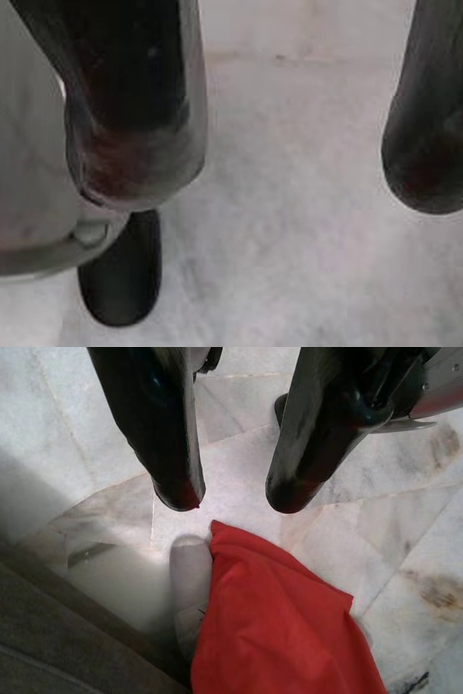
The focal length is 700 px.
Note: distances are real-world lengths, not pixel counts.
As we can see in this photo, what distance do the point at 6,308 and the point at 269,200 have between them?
0.242 meters

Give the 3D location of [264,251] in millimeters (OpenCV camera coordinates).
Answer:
(28, 68, 605)

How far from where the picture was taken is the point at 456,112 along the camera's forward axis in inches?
2.95

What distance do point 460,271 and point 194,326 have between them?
23.6cm

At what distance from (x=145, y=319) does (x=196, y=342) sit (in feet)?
0.157

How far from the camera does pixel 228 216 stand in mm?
608

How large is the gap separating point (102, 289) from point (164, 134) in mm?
492

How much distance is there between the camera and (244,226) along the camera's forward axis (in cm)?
60.7

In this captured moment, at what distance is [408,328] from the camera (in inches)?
23.59

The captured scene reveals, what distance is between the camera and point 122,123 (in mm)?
75

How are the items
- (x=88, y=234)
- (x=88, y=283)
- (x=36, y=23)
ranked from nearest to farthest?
(x=36, y=23)
(x=88, y=234)
(x=88, y=283)

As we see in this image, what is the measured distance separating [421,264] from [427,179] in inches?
21.37

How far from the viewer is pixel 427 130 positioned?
0.083 metres

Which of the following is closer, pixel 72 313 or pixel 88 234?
pixel 88 234

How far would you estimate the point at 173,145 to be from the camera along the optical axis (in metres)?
0.084

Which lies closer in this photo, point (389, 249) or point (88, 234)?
point (88, 234)

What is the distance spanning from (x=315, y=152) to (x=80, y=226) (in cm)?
33.3

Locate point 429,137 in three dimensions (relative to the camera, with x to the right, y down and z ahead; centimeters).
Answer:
(2.4, -0.4, 8.3)

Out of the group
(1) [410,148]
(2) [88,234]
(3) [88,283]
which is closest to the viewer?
(1) [410,148]

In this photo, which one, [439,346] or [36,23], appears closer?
[36,23]

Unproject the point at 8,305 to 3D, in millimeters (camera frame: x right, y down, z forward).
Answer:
(-188, 111, 589)

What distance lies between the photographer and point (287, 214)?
2.001ft

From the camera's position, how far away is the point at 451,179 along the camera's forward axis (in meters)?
0.087
